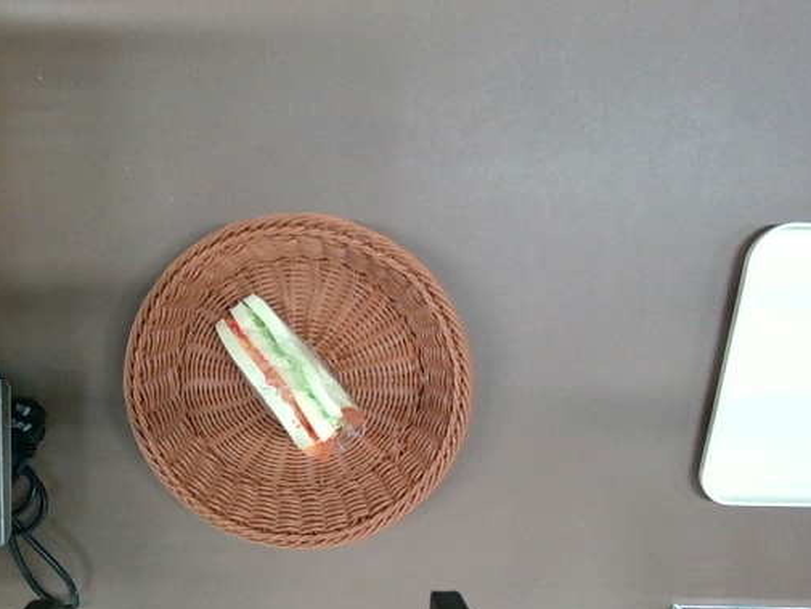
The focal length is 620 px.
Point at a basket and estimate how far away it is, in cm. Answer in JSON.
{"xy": [185, 466], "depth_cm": 56.3}
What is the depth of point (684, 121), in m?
0.51
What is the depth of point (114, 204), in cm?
53.5
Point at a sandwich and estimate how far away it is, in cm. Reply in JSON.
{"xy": [283, 375], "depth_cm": 47.8}
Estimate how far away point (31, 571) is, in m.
0.64
